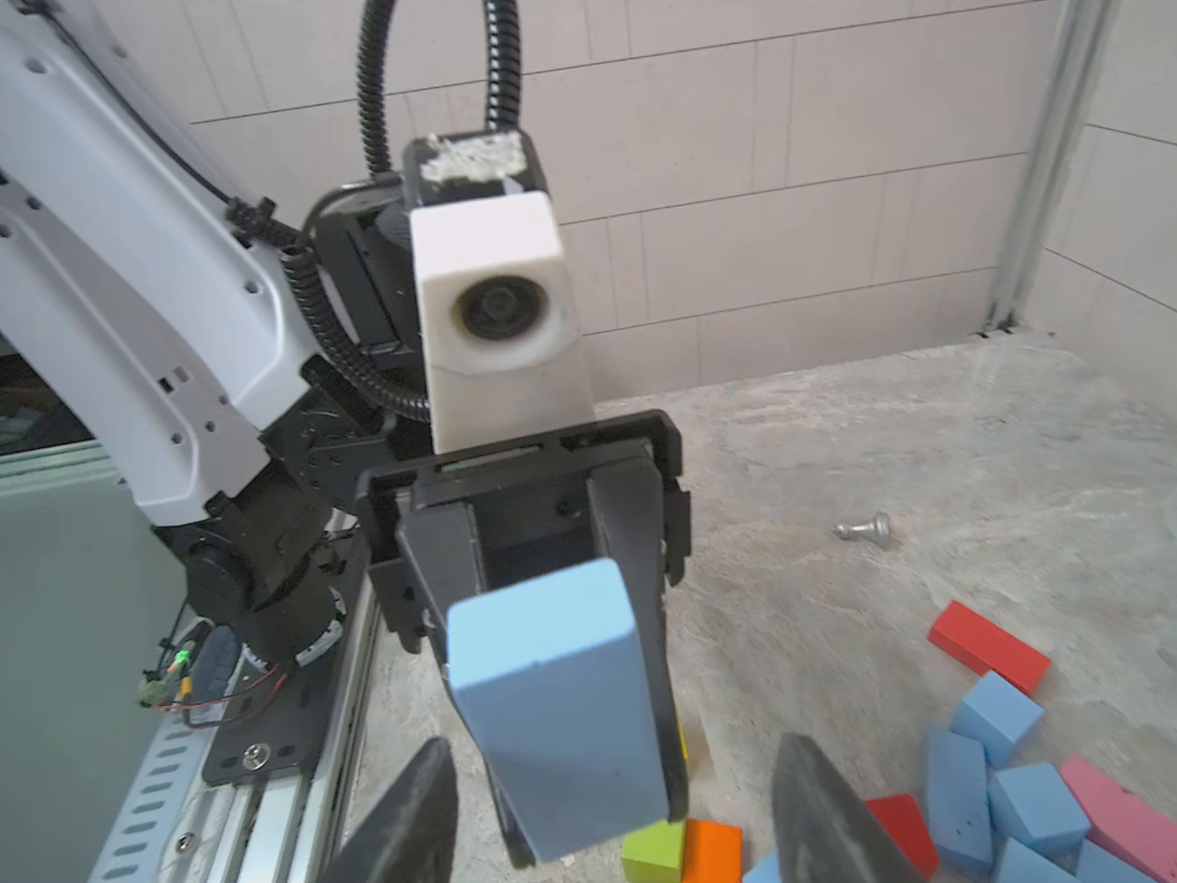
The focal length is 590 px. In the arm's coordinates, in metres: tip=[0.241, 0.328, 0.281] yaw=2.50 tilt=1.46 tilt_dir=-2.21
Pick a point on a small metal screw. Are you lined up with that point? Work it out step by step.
Small metal screw: at (870, 530)
Going straight down, the gripper lands: below the picture
Gap right in the picture ≈ 0.183 m
Gap up in the picture ≈ 0.300 m
Picture right, in the arm's axes = (cos(yaw), sin(yaw)) = (cos(2.50), sin(2.50)) = (-0.801, 0.598)
Picture up, in the arm's axes = (-sin(yaw), cos(yaw)) = (-0.598, -0.801)
Move = gap right × picture right + gap up × picture up = 0.183 × (-0.801, 0.598) + 0.300 × (-0.598, -0.801) = (-0.326, -0.131) m
Goal = tip + move = (0.241, 0.328) + (-0.326, -0.131) = (-0.085, 0.197) m
Distance to move = √((-0.326)² + (-0.131)²) = 0.351 m
Lined up (within 0.02 m)? 0.351 ≥ 0.02, so no
